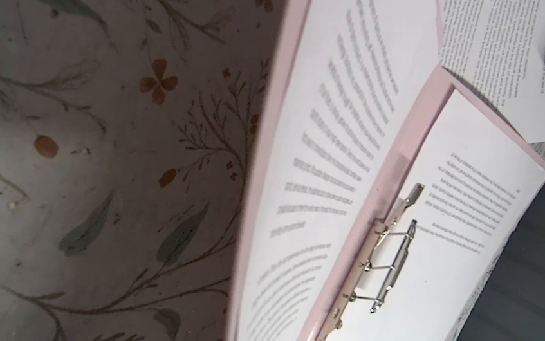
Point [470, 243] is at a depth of 16.5 inches.
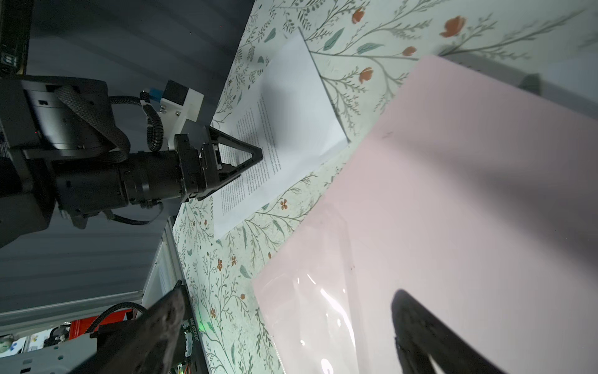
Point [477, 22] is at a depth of 6.3 inches.
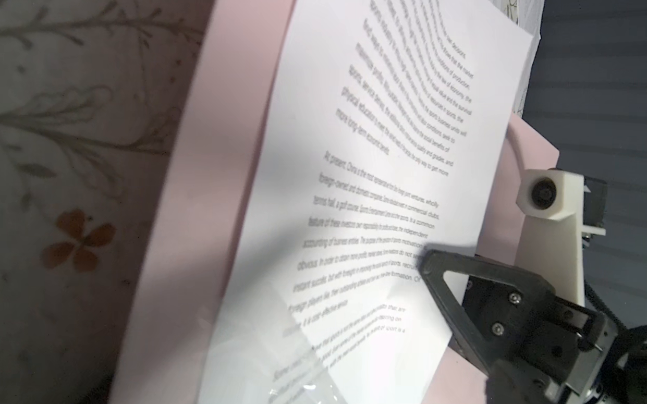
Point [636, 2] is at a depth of 25.3 inches.
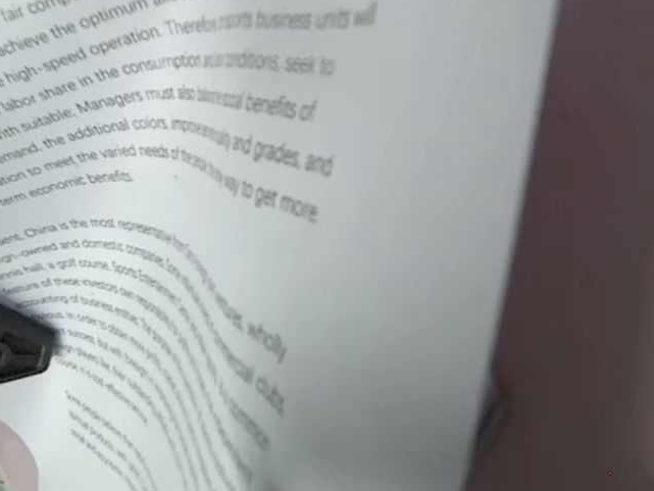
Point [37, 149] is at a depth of 6.2 inches.
